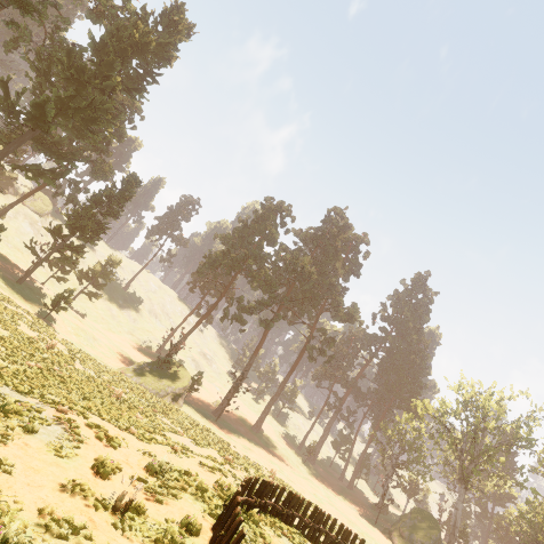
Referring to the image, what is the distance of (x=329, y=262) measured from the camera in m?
56.8

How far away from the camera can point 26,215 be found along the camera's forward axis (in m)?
66.2

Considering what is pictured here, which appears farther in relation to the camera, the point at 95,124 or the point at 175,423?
the point at 95,124

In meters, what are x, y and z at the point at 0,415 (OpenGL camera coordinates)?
(-7.49, -3.95, -11.45)

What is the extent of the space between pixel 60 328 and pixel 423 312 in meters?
64.8

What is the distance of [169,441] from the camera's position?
1757cm

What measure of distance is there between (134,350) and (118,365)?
15.6 metres

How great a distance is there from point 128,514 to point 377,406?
6825 cm

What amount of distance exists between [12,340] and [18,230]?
49.2 meters

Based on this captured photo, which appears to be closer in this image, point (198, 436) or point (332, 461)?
point (198, 436)

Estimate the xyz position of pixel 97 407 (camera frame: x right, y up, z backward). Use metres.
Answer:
(-7.87, -6.14, -18.34)

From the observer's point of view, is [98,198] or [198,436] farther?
[98,198]

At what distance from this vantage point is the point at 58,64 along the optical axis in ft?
114

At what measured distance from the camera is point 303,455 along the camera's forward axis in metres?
67.4

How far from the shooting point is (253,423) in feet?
197

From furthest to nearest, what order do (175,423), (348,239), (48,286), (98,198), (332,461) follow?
(332,461) > (348,239) > (48,286) > (98,198) > (175,423)

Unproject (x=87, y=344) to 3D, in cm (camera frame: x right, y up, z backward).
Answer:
(-1848, -719, -4019)

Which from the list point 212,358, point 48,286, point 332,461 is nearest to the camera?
point 48,286

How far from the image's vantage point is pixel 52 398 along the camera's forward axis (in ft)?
53.2

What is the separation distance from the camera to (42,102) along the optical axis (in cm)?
3141

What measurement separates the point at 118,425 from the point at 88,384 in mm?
9194

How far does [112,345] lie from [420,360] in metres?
50.9

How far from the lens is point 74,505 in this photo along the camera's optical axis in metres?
9.03
